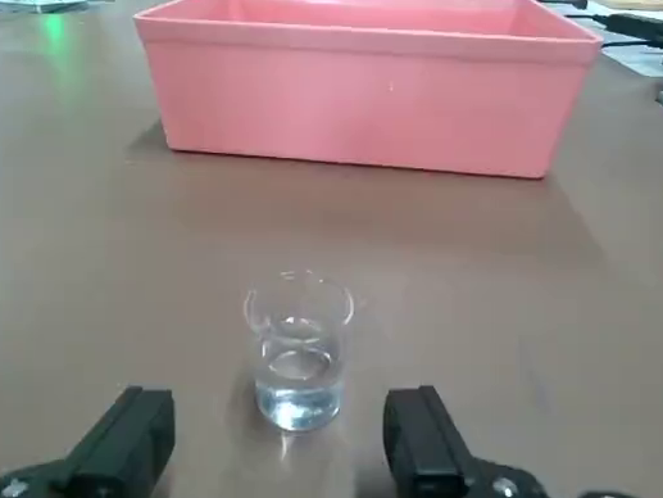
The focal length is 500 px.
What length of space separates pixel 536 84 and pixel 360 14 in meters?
0.264

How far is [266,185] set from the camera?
0.355 meters

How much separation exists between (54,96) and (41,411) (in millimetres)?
427

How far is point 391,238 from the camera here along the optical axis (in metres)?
0.302

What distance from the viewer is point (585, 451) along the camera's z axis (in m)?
0.186

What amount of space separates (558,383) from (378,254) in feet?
0.375

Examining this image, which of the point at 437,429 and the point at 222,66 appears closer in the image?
the point at 437,429

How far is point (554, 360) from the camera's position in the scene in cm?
22.4

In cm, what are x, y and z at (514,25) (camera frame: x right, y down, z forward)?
(18.9, -23.1, 51.2)

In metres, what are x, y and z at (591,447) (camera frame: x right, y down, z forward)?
(0.097, 0.074, 0.187)

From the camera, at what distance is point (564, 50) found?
31.9 centimetres

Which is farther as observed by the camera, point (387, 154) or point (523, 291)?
point (387, 154)

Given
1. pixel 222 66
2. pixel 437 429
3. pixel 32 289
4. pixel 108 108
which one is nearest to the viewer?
pixel 437 429

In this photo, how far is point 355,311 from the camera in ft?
0.806

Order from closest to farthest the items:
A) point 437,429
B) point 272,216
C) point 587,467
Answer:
1. point 437,429
2. point 587,467
3. point 272,216

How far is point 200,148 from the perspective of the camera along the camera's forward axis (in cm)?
39.1

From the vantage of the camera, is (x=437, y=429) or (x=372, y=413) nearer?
(x=437, y=429)

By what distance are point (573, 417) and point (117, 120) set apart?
0.433m

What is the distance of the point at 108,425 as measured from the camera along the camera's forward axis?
0.117m

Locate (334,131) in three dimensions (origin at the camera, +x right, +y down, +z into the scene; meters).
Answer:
(0.002, -0.088, 0.371)

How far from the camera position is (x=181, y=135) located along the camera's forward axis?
0.387 meters

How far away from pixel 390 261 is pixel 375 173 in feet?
0.372

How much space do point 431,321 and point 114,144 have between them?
308 mm
